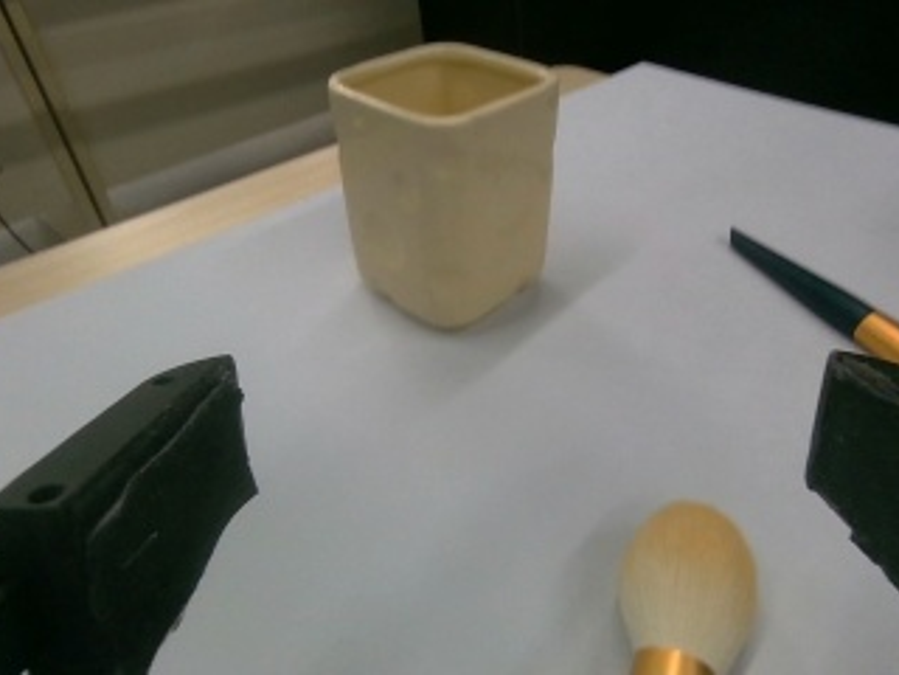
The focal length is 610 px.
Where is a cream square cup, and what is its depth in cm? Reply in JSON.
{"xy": [405, 133], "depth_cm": 23.5}
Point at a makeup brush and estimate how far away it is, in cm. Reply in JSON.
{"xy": [686, 577], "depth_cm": 16.7}
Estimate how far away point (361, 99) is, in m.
0.24
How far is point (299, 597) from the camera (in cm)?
20.1
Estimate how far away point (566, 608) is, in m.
0.20
